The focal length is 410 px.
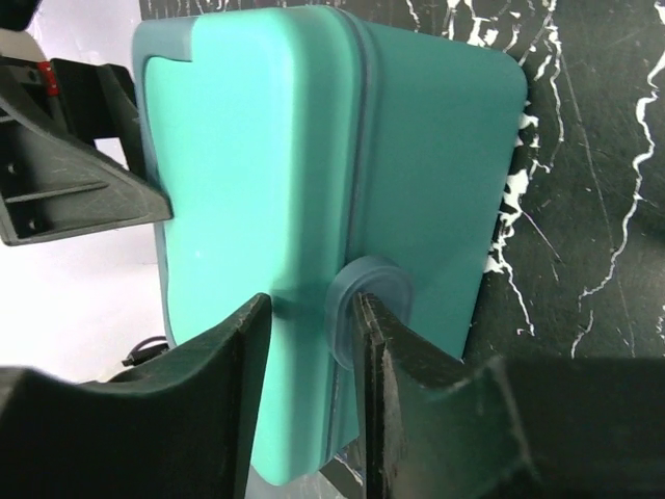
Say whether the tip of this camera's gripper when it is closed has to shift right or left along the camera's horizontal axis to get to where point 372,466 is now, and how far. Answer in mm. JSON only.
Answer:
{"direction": "right", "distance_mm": 18}

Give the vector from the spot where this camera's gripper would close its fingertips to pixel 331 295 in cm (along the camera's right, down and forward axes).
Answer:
(0.8, -0.1, 0.4)

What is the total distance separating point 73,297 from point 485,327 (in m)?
0.69

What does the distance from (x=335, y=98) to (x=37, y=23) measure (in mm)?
649

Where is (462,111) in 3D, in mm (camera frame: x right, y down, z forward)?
(55, -60, 173)

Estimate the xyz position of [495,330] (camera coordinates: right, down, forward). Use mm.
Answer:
(103, 49, 258)

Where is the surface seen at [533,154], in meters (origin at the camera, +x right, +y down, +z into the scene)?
(0.107, -0.053, 0.217)

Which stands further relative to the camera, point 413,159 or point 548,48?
point 548,48

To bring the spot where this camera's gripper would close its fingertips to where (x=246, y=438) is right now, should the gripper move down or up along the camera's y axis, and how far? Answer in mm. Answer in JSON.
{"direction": "down", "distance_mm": 31}

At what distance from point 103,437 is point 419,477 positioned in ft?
0.15

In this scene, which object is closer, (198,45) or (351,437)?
(198,45)

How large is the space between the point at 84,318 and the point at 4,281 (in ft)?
0.44

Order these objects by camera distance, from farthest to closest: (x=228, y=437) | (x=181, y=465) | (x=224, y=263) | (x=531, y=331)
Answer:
(x=531, y=331) > (x=224, y=263) > (x=228, y=437) > (x=181, y=465)

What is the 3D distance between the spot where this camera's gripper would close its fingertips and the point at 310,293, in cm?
0.2

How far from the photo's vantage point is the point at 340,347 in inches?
6.28

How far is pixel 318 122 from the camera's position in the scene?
0.13m

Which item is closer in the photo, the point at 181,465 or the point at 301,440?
the point at 181,465

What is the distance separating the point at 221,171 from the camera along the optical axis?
16.0 centimetres

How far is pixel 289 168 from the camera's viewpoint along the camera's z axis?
12.9 centimetres

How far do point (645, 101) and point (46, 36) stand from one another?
0.70 m

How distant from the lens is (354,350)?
15.2 cm

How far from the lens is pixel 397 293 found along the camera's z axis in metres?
0.17

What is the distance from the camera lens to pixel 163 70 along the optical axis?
7.32 inches

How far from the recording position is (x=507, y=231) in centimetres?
23.8

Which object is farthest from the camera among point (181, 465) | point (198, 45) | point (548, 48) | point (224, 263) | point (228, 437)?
point (548, 48)

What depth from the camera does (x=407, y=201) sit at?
16.9 cm

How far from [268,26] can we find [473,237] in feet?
0.50
